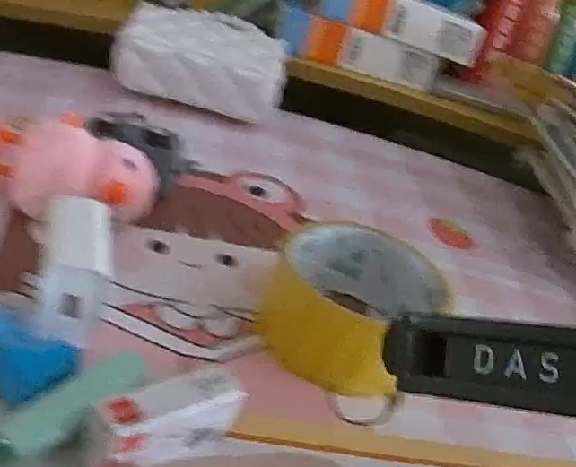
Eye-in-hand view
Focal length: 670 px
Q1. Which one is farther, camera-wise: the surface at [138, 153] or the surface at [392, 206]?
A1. The surface at [392, 206] is deeper.

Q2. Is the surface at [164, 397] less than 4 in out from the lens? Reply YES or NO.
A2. NO

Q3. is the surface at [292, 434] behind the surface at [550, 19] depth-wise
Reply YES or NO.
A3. NO

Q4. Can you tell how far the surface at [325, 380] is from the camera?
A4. I'd say 11.7 in.

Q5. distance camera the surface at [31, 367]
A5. It's about 8.9 in away.

